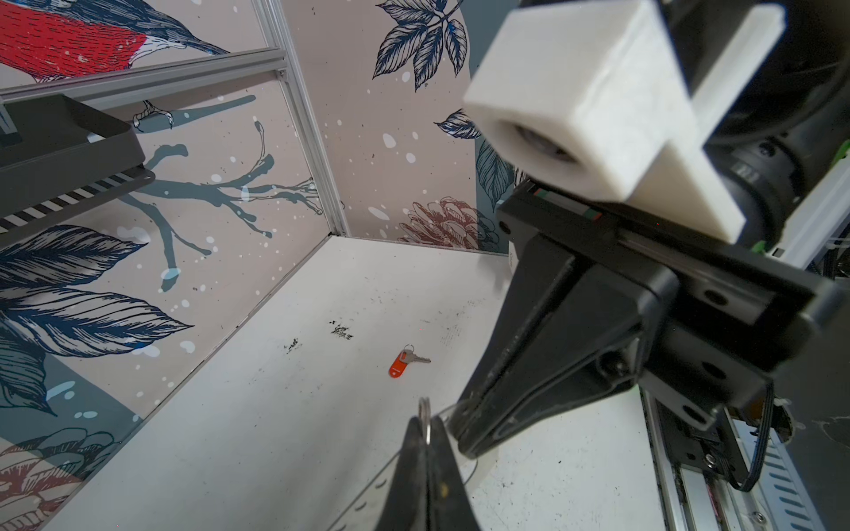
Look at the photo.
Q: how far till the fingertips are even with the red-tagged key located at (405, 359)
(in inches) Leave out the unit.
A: 12.6
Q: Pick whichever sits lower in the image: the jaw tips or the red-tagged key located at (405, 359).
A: the jaw tips
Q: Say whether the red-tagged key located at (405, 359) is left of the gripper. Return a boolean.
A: true
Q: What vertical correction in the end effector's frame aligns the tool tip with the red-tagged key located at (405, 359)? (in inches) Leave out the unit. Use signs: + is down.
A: 11.1
